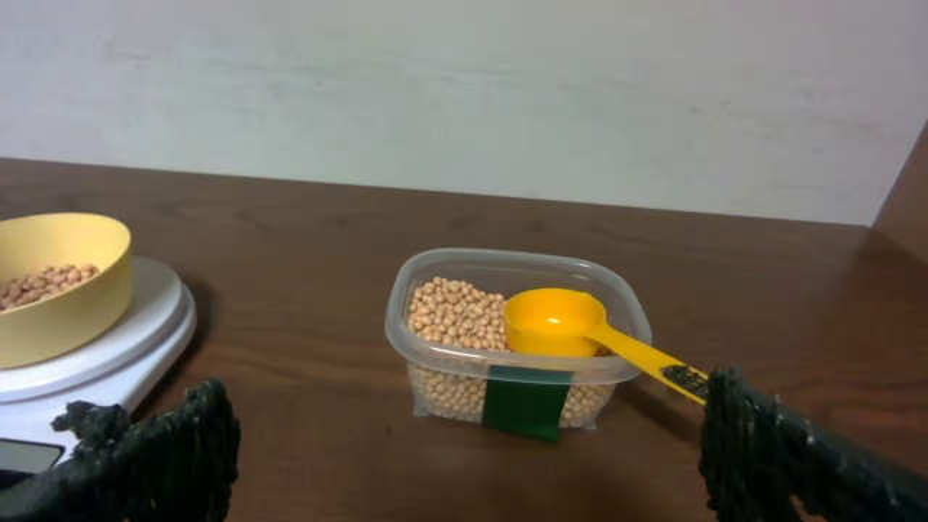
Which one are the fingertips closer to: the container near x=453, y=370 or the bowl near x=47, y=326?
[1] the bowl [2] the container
2
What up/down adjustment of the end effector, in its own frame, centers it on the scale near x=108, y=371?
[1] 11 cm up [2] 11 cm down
2
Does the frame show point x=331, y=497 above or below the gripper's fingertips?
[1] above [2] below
2
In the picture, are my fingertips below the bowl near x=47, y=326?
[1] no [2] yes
2
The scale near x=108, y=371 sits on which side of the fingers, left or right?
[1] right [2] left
2
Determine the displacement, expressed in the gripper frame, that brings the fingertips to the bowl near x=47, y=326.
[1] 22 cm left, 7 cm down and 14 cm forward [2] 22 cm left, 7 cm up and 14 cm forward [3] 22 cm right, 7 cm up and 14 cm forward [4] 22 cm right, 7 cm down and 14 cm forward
1
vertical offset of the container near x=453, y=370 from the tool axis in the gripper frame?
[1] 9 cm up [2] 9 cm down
2
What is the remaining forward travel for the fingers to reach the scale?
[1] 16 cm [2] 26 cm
1
